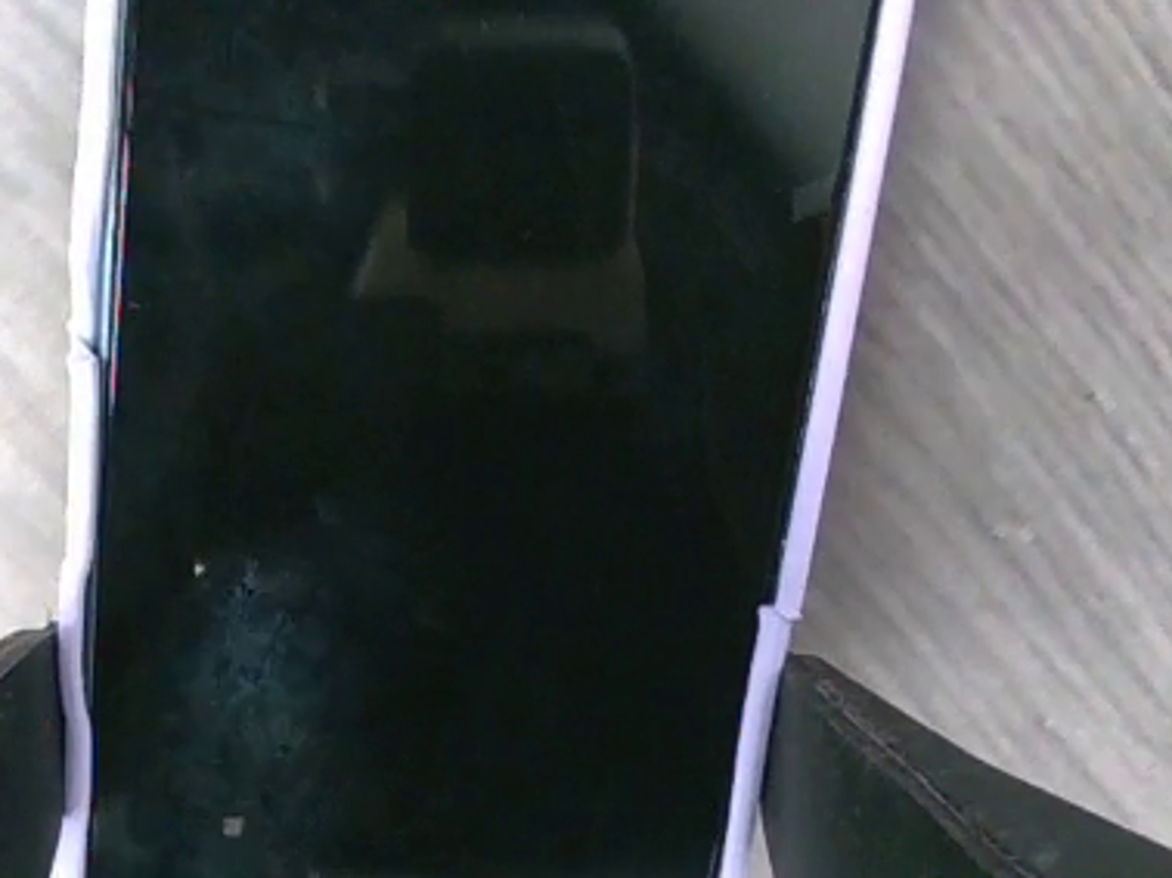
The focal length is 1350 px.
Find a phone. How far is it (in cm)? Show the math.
Location: (503, 1)
Edges: (75, 414), (823, 465)
Apparent size = sqrt((823 - 75)^2 + (465 - 414)^2) = 750 px
True size: about 7.3 cm
Depth = focal length * true size / apparent size = 1350 * 7.3 / 750 = 13.1 cm
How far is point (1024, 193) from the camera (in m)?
0.141
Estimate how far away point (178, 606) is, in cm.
13.6
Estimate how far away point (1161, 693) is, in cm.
16.2
